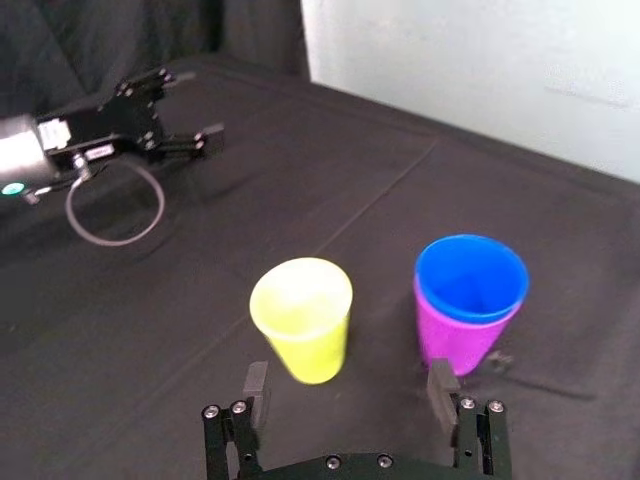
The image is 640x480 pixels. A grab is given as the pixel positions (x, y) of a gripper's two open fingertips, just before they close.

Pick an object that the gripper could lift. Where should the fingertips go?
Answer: [[244, 336], [367, 306]]

